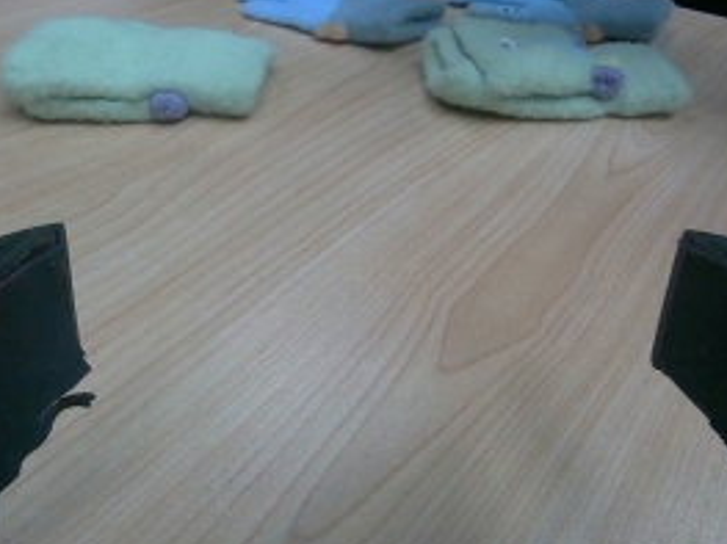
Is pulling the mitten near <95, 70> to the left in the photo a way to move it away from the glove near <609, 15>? yes
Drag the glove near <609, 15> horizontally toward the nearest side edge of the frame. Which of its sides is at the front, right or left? right
